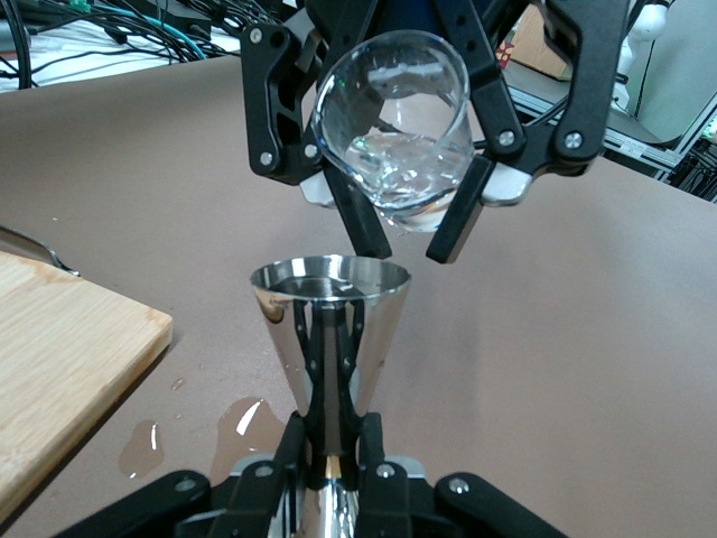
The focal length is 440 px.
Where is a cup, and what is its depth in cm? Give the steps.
Pixel: (389, 118)
Edges: (362, 190), (439, 37)
Apparent span = sqrt((439 - 362)^2 + (190 - 37)^2) = 171 px
Real span: about 5.9 cm
Distance from the camera = focal length * real span / apparent span = 440 * 5.9 / 171 = 15.2 cm
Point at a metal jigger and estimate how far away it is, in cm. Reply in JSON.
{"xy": [329, 307], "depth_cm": 11.3}
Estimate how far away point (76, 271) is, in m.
0.258
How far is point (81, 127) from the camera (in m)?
0.404
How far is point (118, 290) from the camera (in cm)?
26.3
